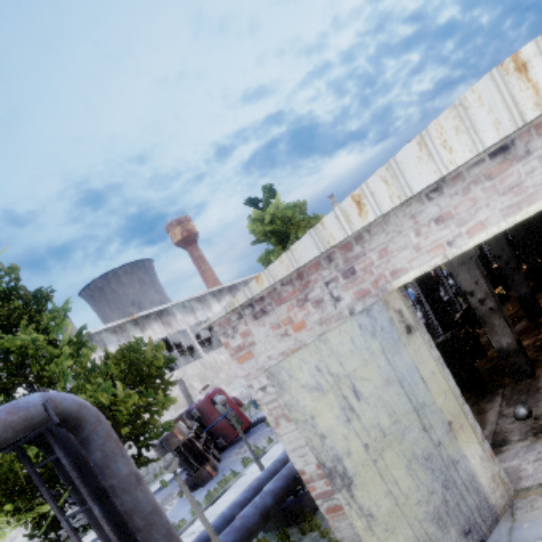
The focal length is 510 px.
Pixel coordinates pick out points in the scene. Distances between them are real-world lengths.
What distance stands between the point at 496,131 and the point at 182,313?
3580 cm

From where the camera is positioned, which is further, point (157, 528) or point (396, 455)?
point (157, 528)

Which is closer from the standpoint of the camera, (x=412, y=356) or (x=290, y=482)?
(x=412, y=356)

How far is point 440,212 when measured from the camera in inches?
283

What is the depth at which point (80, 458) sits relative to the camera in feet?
31.1

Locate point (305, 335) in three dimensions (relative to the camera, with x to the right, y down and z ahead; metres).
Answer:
(0.61, 1.13, 8.66)

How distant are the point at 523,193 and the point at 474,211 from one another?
26.1 inches

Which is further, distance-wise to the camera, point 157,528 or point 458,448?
point 157,528

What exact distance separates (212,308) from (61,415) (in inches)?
1370

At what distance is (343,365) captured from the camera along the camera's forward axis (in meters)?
6.53

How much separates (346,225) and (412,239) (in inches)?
38.9

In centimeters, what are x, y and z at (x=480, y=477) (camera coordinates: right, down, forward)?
(317, 311, 702)

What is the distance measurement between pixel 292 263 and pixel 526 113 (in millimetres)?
3871

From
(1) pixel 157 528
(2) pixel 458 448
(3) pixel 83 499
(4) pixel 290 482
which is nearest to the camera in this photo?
(2) pixel 458 448

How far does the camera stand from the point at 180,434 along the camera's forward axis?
863 inches

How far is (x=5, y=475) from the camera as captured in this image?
34.5ft

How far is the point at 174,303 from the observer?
39.8 m

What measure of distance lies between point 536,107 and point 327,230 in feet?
10.5

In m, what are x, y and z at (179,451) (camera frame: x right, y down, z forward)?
(-3.96, 7.98, 22.07)

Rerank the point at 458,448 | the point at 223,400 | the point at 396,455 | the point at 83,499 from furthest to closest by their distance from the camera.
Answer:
the point at 223,400
the point at 83,499
the point at 458,448
the point at 396,455

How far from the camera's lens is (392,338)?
718cm

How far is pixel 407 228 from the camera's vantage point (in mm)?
7469

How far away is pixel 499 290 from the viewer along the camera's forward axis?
802 inches
